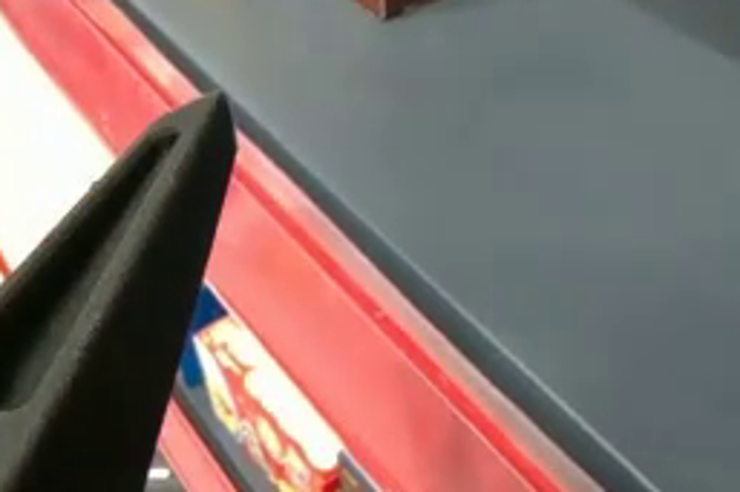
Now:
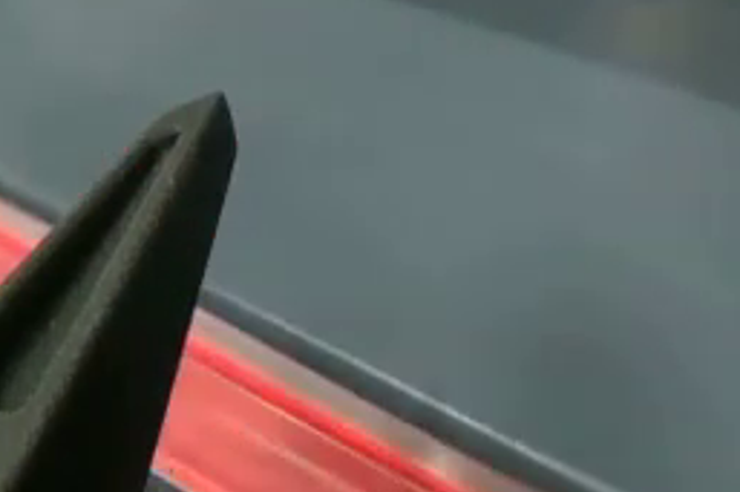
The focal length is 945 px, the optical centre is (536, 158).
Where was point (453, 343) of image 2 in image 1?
out of view
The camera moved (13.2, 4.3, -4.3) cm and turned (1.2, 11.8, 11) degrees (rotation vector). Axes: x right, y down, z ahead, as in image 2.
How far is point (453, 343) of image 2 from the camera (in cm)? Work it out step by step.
Match in image 1: out of view, so can't triangulate
Estimated depth ≈ 22.0 cm
